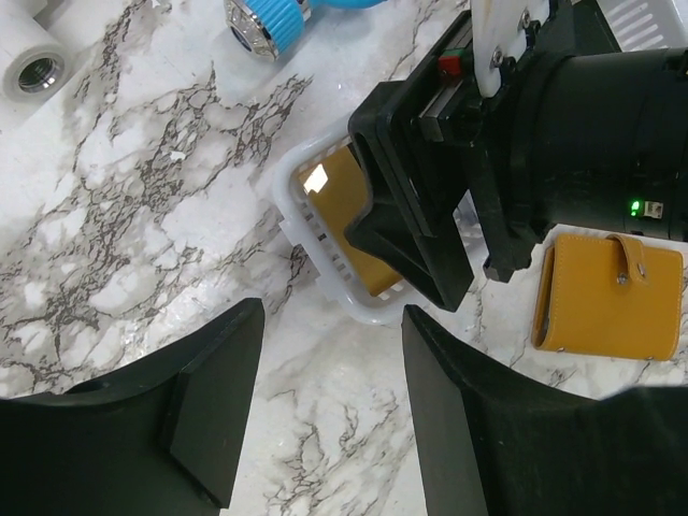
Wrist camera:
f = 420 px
In the photo, the blue fitting @ column 263, row 22 is found to the left of the gripper.
From the end effector fingertips to the gold card @ column 340, row 204 it is 0.112 m.
The along-axis distance from the fingertips to the blue fitting @ column 263, row 22 works out to 0.146 m.
